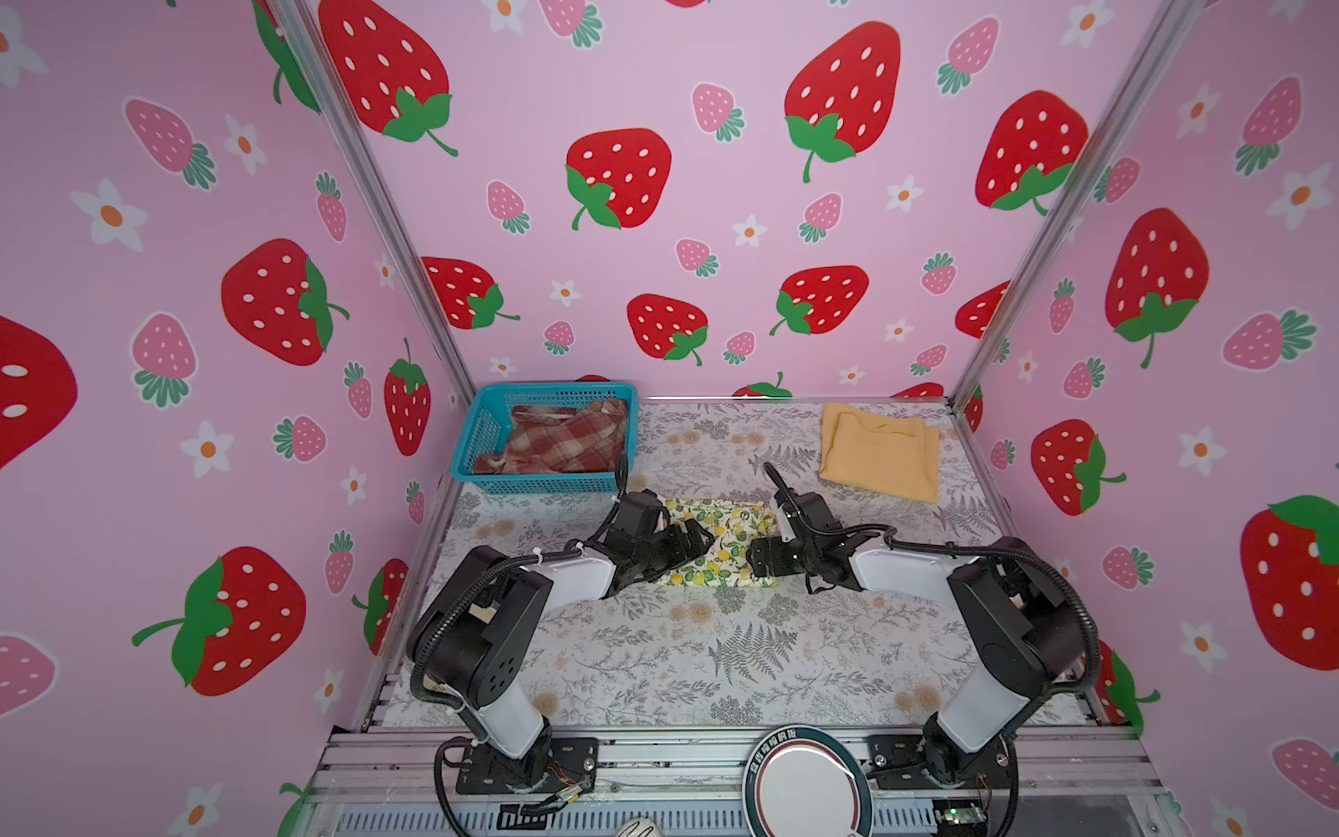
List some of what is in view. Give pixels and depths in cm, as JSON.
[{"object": "white plate green rim", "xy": [800, 780], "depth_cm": 74.0}, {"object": "teal plastic basket", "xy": [489, 418], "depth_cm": 113.4}, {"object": "red plaid skirt", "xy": [585, 439], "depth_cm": 110.7}, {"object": "aluminium base rail", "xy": [1084, 784], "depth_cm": 74.0}]
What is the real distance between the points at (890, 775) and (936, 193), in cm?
95.7
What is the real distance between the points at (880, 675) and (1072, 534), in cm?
42.9
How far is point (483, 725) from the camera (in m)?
0.557
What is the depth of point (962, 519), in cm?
103.6
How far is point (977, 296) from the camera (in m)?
1.067
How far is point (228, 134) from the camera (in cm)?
61.6
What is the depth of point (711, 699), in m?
0.818
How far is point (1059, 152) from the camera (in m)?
0.863
